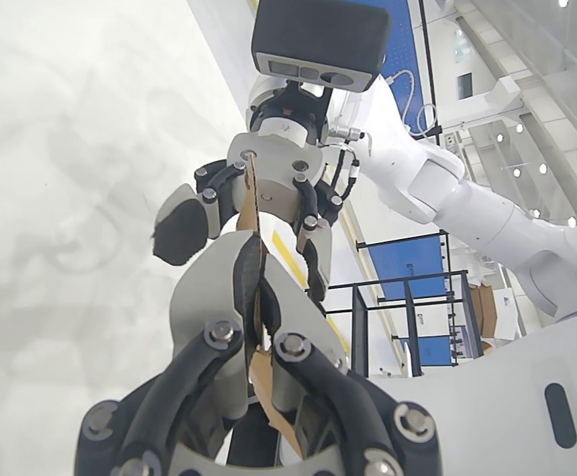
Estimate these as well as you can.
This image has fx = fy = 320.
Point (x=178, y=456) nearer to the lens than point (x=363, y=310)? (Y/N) Y.
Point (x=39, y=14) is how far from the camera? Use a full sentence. Point (x=39, y=14) lies at roughly 269mm from the camera.
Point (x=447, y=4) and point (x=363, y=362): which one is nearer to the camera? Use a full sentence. Looking at point (x=447, y=4) and point (x=363, y=362), the camera sits closer to point (x=363, y=362).
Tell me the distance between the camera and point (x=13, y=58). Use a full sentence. From the viewpoint of this photo, point (x=13, y=58) is 241mm away.
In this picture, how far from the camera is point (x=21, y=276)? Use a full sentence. Relative to the camera, point (x=21, y=276) sits at a depth of 220mm.
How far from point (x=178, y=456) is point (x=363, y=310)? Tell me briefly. Straight-line distance, point (x=363, y=310) to point (x=178, y=456): 2243mm.
